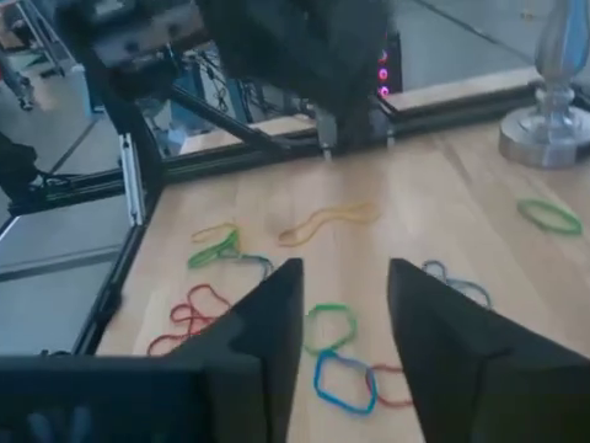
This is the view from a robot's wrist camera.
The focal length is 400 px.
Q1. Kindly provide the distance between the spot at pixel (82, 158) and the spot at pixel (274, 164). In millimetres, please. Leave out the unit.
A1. 2910

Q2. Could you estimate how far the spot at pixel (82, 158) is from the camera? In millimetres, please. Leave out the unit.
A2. 3105

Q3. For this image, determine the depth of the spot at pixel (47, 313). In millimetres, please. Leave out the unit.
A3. 1904

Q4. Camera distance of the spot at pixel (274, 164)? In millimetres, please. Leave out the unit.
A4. 698

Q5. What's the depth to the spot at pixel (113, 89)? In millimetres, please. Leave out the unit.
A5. 191

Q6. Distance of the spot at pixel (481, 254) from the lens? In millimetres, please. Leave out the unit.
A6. 436

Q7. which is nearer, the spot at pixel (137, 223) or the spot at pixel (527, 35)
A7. spot at pixel (137, 223)

